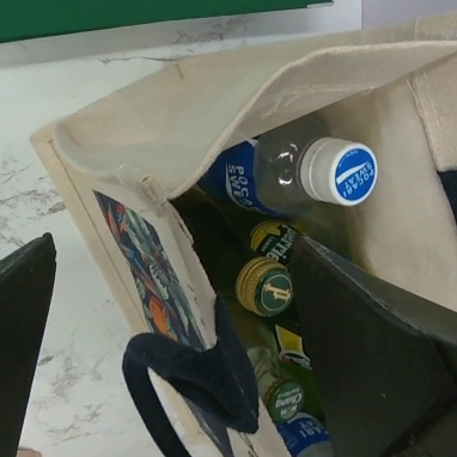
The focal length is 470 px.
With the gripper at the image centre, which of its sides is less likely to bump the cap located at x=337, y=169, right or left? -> Left.
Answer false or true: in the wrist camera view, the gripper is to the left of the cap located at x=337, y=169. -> True.
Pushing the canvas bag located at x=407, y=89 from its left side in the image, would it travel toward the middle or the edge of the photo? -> The edge.
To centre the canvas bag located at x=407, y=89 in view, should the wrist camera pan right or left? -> Right.
